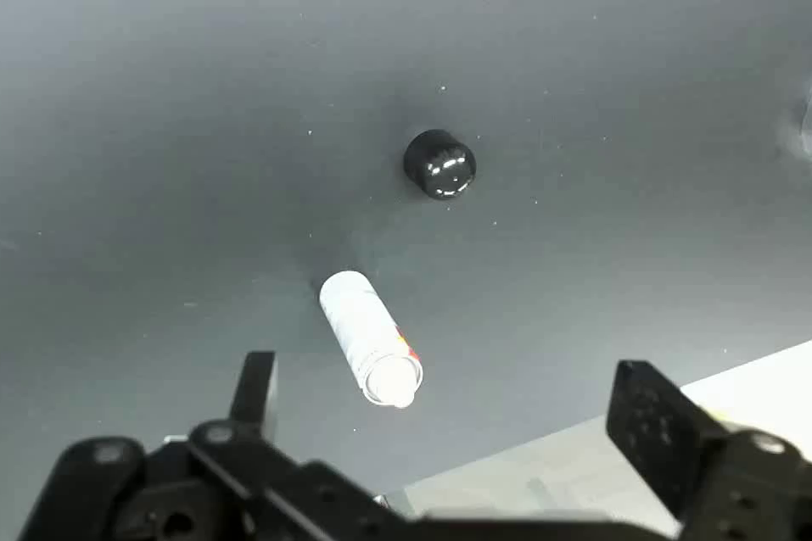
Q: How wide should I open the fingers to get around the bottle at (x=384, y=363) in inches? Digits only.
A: 2.0
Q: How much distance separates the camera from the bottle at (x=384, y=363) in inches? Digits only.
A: 19.4
